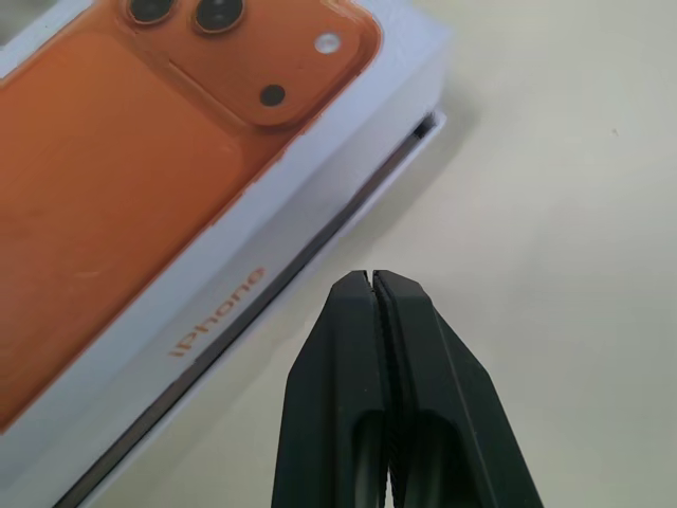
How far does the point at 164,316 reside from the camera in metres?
0.093

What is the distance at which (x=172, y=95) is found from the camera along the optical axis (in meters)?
0.106

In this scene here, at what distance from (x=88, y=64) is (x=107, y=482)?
11.1 cm

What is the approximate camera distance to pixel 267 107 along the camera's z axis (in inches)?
4.05

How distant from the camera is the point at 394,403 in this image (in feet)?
0.202

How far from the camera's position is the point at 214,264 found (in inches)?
3.73

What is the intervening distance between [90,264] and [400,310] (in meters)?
0.072

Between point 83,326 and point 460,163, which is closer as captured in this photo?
point 83,326

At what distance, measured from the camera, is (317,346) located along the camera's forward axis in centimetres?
6.8

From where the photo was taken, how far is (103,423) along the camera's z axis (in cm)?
9.9

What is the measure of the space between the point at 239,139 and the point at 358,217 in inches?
1.86

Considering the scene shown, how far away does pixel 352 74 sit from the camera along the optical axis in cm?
10.5

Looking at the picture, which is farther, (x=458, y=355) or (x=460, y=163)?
(x=460, y=163)

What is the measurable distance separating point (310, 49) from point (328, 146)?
28 mm

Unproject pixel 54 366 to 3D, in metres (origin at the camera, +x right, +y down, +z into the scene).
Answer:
(-0.060, 0.025, 0.089)

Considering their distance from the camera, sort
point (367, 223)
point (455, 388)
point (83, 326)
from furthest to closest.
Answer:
point (367, 223), point (83, 326), point (455, 388)

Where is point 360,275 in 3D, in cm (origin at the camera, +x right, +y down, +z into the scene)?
(0.6, 0.5, 8.6)

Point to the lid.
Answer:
(349, 181)
